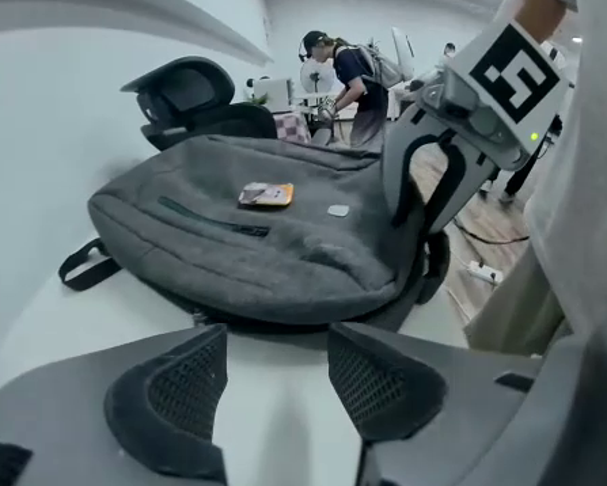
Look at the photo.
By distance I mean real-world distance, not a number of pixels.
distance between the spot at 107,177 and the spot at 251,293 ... 73.6 cm.
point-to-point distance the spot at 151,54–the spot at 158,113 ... 65.5 cm.
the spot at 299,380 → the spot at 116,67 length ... 103.4 cm.
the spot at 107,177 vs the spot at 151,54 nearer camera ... The spot at 107,177.
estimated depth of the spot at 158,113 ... 37.4 cm.
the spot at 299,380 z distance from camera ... 14.1 cm.
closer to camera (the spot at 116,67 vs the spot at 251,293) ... The spot at 251,293.
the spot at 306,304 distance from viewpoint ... 13.4 cm.
